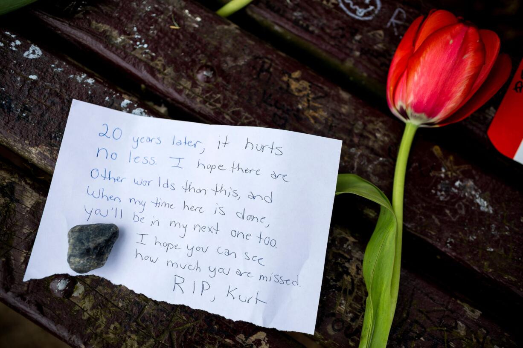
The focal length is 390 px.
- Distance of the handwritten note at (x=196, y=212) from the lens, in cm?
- 20.8 cm, roughly.
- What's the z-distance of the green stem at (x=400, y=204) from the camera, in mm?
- It's 208 mm away.
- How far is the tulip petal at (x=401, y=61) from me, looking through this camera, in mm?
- The depth is 199 mm.
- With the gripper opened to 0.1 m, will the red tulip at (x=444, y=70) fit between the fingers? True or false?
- true
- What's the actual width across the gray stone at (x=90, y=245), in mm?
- Just about 31 mm.
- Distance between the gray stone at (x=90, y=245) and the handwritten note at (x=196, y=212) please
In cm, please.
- Straight line: 5.5 cm.
